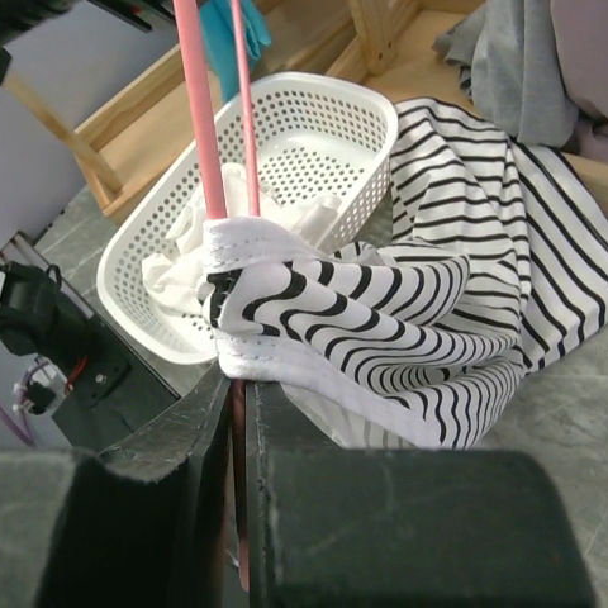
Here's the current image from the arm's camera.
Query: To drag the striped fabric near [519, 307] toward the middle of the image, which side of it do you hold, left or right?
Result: left
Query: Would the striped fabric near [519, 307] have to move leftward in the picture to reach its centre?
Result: yes
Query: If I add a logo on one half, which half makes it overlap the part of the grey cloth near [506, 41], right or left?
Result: right
